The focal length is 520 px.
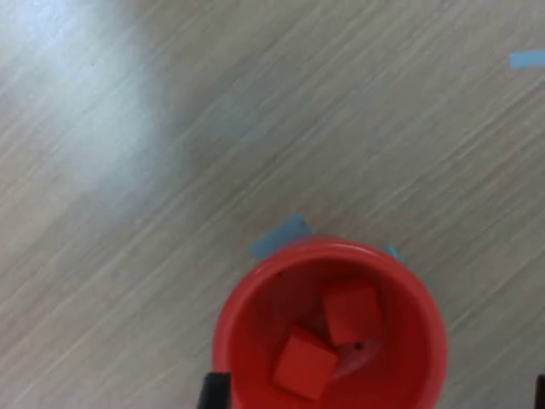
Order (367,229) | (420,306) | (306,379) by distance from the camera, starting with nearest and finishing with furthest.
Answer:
(420,306)
(306,379)
(367,229)

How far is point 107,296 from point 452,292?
0.618 ft

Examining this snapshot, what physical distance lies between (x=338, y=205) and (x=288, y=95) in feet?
0.21

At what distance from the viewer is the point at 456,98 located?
27.3 centimetres

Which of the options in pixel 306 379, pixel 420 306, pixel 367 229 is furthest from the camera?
pixel 367 229

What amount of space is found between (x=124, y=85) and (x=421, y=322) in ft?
0.62

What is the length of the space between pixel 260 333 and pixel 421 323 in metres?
0.09

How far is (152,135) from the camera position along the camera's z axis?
278 millimetres

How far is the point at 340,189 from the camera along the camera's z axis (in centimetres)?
27.9

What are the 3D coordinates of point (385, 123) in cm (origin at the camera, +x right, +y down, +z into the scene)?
(6.0, -4.4, 27.5)

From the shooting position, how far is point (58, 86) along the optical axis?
0.28 meters

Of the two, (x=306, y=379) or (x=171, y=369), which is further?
(x=171, y=369)

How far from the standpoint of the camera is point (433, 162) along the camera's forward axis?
0.909 ft

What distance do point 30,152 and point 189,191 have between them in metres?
0.09

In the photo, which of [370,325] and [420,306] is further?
[370,325]

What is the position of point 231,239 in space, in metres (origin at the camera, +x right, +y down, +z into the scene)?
(-0.022, 0.018, 0.283)

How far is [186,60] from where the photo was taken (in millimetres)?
274

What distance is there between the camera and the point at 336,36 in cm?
27.1

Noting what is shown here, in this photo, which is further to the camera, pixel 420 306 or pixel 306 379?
pixel 306 379

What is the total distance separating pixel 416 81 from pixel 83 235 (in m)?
0.20

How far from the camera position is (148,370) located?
0.29 m

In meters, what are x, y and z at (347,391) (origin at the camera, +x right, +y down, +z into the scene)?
(0.039, 0.097, 0.274)

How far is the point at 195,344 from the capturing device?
29.0cm
